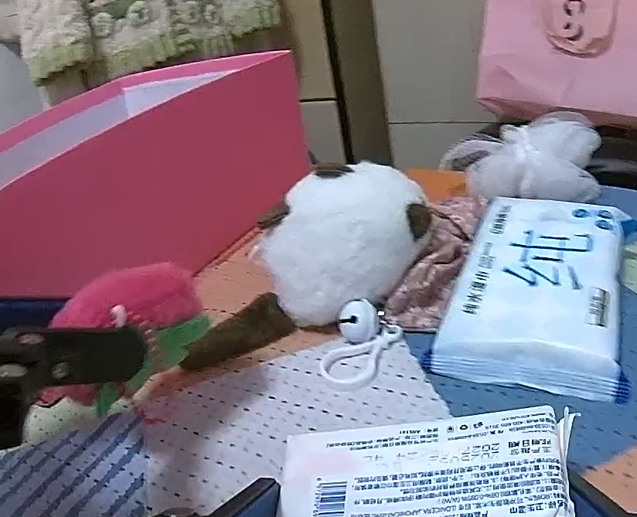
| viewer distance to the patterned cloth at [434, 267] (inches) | 11 |
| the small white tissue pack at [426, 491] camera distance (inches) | 5 |
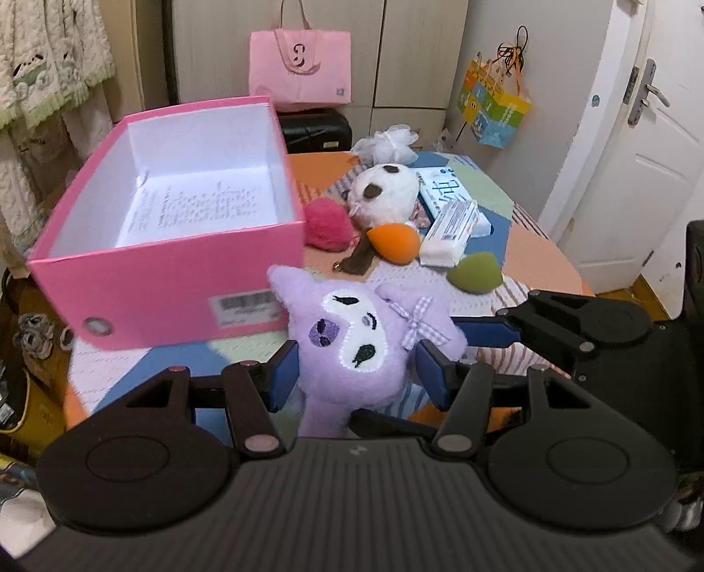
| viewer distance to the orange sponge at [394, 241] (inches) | 13 |
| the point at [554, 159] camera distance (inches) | 30 |
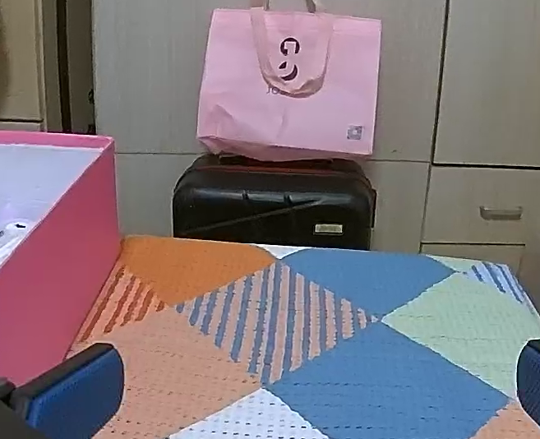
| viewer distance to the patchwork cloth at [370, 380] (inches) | 16 |
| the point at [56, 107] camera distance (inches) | 55 |
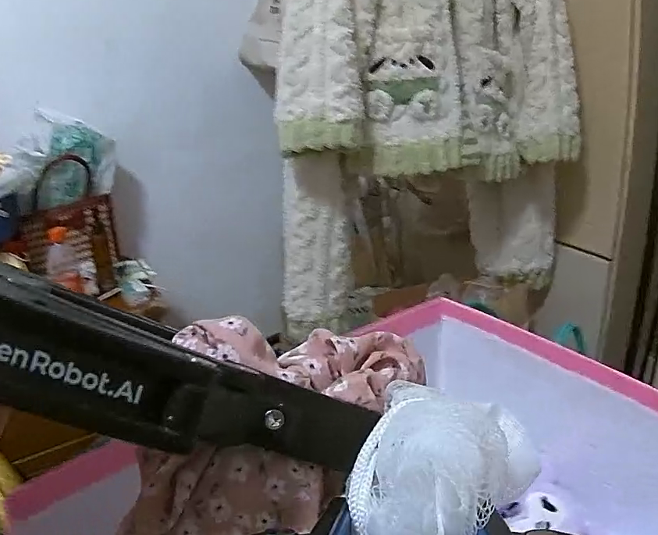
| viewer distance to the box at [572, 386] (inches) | 12 |
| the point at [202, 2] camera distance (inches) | 51 |
